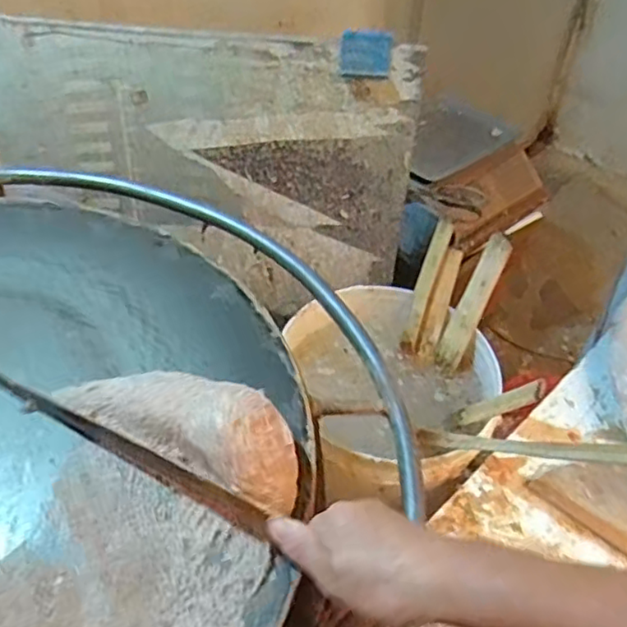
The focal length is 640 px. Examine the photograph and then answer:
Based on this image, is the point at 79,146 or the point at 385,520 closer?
the point at 385,520

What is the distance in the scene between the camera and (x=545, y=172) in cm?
240.7

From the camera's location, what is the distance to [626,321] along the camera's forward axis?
825 mm

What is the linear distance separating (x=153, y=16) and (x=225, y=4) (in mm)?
148

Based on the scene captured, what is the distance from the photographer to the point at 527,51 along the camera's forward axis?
1.92 m

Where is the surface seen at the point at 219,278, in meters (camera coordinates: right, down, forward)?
(-0.094, -0.035, 0.645)

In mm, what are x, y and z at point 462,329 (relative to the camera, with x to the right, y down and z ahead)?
(198, 22, 857)

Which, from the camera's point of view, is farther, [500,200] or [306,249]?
[500,200]

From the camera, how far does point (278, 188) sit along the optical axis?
0.97m

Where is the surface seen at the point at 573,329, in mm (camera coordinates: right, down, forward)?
(725, 46, 1788)

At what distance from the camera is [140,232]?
0.68 metres

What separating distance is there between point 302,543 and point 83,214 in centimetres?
46.5

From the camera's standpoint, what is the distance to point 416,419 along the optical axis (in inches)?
32.87

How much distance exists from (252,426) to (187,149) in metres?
0.59

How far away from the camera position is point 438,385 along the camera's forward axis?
0.85 m

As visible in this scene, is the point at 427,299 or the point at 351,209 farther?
the point at 351,209

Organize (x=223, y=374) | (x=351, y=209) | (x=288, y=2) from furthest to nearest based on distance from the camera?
(x=288, y=2) > (x=351, y=209) > (x=223, y=374)

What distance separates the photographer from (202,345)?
0.58 metres

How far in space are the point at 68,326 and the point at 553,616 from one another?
1.489 ft

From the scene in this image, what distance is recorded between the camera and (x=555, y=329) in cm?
180.7

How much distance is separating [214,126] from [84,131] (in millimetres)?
184

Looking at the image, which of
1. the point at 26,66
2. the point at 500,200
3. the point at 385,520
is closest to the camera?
the point at 385,520

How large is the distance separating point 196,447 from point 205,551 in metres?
0.07
